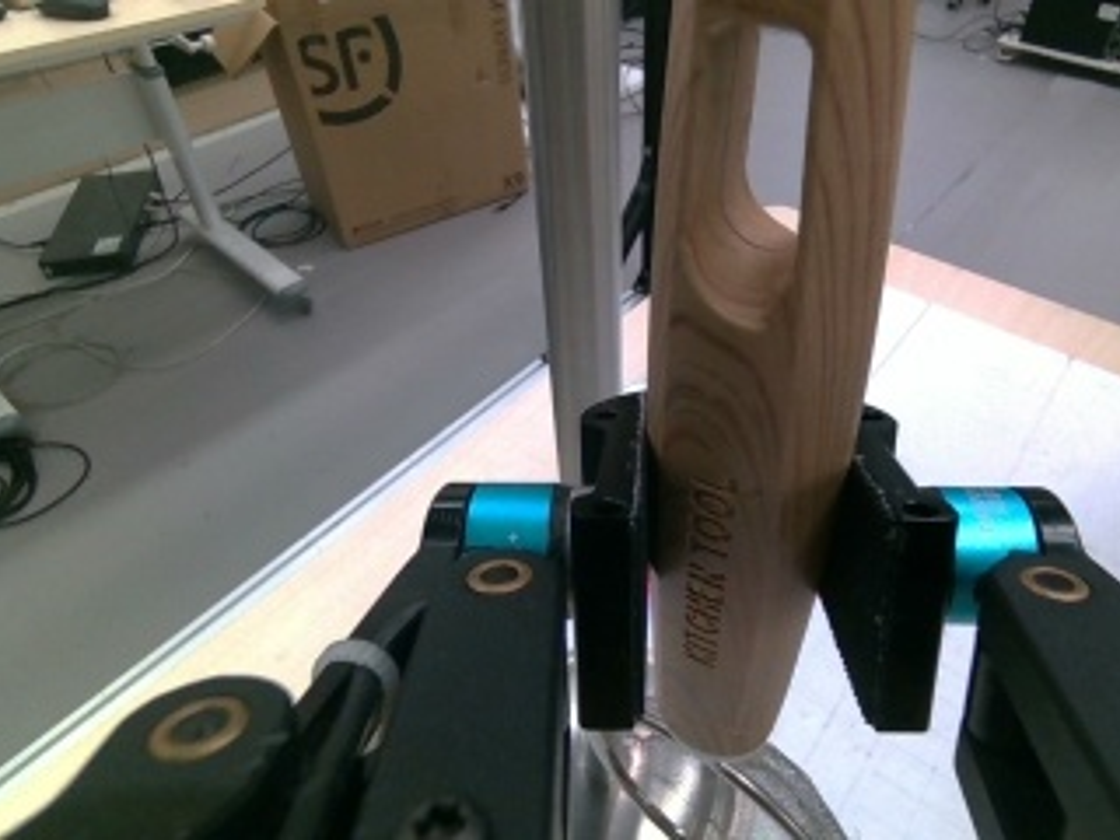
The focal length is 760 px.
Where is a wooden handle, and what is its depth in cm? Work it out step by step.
Pixel: (764, 292)
Edge pixels: (652, 363), (861, 382)
Span in the image = √((861 - 652)² + (382 - 363)²) = 210 px
True span ≈ 2.3 cm
Depth = focal length × true span / span in the image = 760 × 2.3 / 210 = 8.3 cm
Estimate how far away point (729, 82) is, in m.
0.073
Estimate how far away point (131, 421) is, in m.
1.443
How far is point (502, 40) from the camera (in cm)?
177.0
